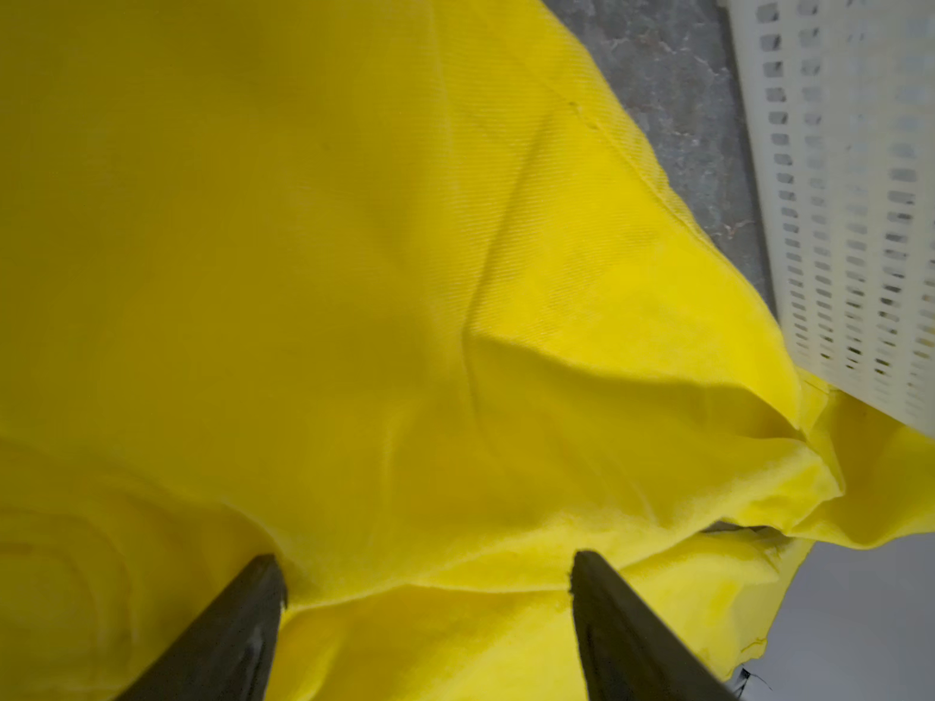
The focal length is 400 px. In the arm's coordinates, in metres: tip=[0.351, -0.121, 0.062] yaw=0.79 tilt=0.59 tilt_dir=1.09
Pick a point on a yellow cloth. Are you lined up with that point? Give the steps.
Yellow cloth: pixel (286, 278)
Going straight down, the gripper lands at: (415, 578)
Gap right in the picture ≈ -0.015 m
Gap up in the picture ≈ 0.064 m
Picture right, in the arm's axes = (cos(yaw), sin(yaw)) = (cos(0.79), sin(0.79)) = (0.704, 0.710)
Picture up, in the arm's axes = (-sin(yaw), cos(yaw)) = (-0.710, 0.704)
Move = gap right · picture right + gap up · picture up = -0.015 · (0.704, 0.710) + 0.064 · (-0.710, 0.704) = (-0.056, 0.034) m
Target = tip + move = (0.351, -0.121) + (-0.056, 0.034) = (0.295, -0.087) m
Distance to move = √((-0.056)² + 0.034²) = 0.066 m
Lined up (within 0.02 m)? 0.066 ≥ 0.02, so no
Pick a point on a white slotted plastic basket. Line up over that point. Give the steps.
White slotted plastic basket: pixel (860, 75)
Going straight down, the gripper lands at: (415, 578)
Gap right in the picture ≈ 0.173 m
Gap up in the picture ≈ 0.121 m
Picture right, in the arm's axes = (cos(yaw), sin(yaw)) = (cos(0.79), sin(0.79)) = (0.704, 0.710)
Picture up, in the arm's axes = (-sin(yaw), cos(yaw)) = (-0.710, 0.704)
Move = gap right · picture right + gap up · picture up = 0.173 · (0.704, 0.710) + 0.121 · (-0.710, 0.704) = (0.036, 0.208) m
Target = tip + move = (0.351, -0.121) + (0.036, 0.208) = (0.387, 0.087) m
Distance to move = √(0.036² + 0.208²) = 0.211 m
Lined up already (within 0.02 m)? 0.211 ≥ 0.02, so no
